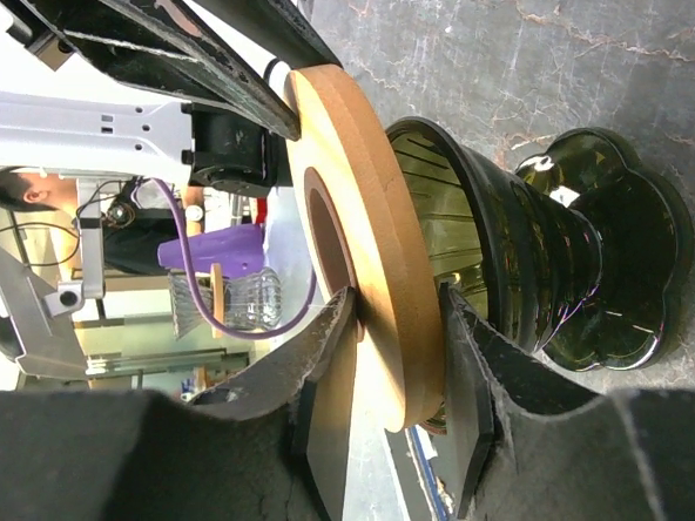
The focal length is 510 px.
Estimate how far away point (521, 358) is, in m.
0.092
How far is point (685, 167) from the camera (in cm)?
17.0
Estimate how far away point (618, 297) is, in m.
0.190
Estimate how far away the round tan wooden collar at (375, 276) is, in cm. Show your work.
Physical size ≈ 10.0 cm
Edge pixels: (316, 67), (416, 421)
Size in the image = √((416 - 316)² + (421 - 67)²) = 368 px
Distance = focal length × physical size / size in the image = 510 × 10.0 / 368 = 13.9 cm
